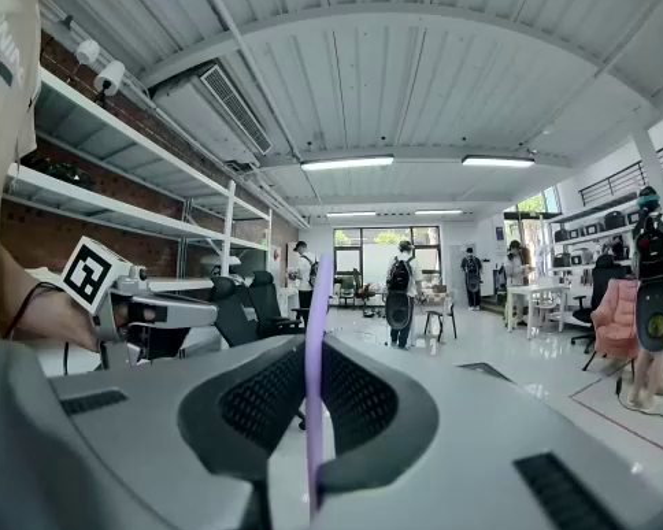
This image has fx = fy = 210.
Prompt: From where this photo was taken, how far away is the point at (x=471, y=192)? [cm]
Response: 405.2 cm.

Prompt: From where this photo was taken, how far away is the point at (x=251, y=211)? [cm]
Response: 234.4 cm.

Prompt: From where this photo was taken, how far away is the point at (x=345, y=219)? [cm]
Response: 520.7 cm.

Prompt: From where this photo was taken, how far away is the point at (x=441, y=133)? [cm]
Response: 220.5 cm.

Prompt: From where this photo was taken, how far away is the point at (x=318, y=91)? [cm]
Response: 161.4 cm.

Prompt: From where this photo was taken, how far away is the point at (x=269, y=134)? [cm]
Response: 229.3 cm.

